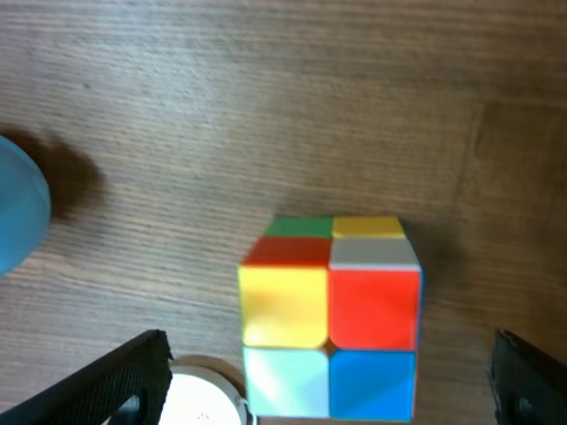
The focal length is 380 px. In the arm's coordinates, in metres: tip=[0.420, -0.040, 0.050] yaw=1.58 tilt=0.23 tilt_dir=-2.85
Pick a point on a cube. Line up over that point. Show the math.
Cube: pixel (328, 270)
Spot straight below the gripper: (330, 326)
Offset right in the picture ~ 0.000 m
Offset up in the picture ~ 0.016 m
Picture right, in the arm's axes = (cos(yaw), sin(yaw)) = (cos(1.58), sin(1.58)) = (-0.009, 1.000)
Picture up, in the arm's axes = (-sin(yaw), cos(yaw)) = (-1.000, -0.009)
Move = offset right * picture right + offset up * picture up = 0.000 * (-0.009, 1.000) + 0.016 * (-1.000, -0.009) = (-0.016, 0.000) m
Goal = tip + move = (0.420, -0.040) + (-0.016, 0.000) = (0.404, -0.040) m
Length of the move = sqrt((-0.016)**2 + 0.000**2) = 0.016 m
Lined up to begin with (within 0.02 m)? 0.016 < 0.02, so yes
